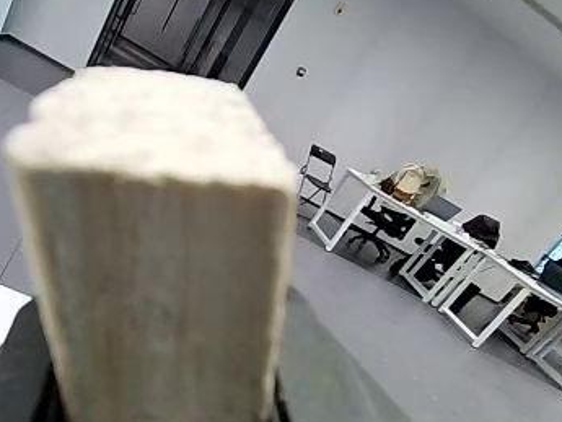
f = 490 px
Estimate the true distance between the spot at (178,312) and the spot at (388,421). [cm] Leave out the unit.
Answer: 2.9
Estimate the camera's range to the spot at (388,421). [cm] Leave out the unit.
Answer: 6.1
Estimate how far from the lens the spot at (28,401) is. [cm] Leave out the unit.
Answer: 5.4
distance camera the spot at (336,347)
[cm] Leave out the unit.
Answer: 6.8
How far away does the spot at (178,312) sit from the point where this was shot in cm? Leave out the unit.
Answer: 5.3
Now find how far the spot at (173,417) is from the spot at (240,417). [cm] Leave out the unit.
Answer: 0.8
